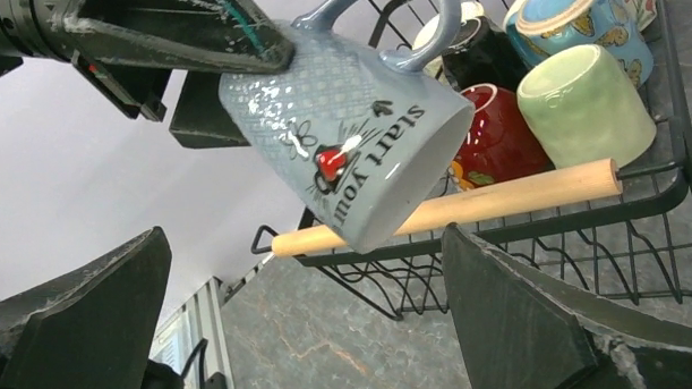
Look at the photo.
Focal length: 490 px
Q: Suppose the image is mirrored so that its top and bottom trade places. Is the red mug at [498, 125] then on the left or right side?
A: right
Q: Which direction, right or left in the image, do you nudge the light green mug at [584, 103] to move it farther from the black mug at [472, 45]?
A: right
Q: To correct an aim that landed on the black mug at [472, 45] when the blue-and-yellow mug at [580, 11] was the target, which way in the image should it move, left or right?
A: right
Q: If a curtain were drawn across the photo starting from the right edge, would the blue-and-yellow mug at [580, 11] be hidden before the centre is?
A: yes
